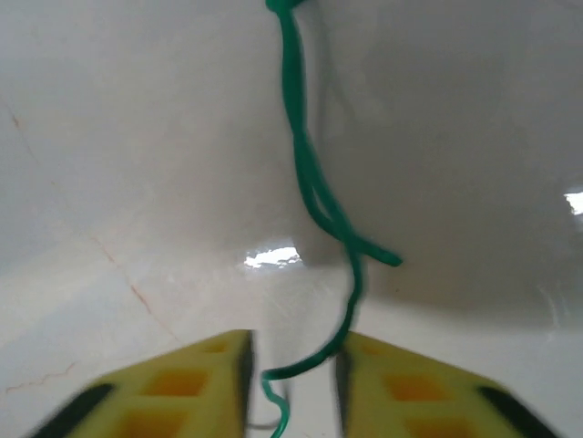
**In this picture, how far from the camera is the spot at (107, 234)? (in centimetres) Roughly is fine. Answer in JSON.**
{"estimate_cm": 13}

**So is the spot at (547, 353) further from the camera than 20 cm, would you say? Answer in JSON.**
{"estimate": false}

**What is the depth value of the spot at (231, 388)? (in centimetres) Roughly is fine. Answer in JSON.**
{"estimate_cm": 7}

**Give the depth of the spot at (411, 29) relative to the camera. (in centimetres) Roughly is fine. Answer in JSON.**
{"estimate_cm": 7}

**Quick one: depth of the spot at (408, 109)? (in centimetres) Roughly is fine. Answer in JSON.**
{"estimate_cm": 8}

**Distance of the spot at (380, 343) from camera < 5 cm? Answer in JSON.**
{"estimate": false}

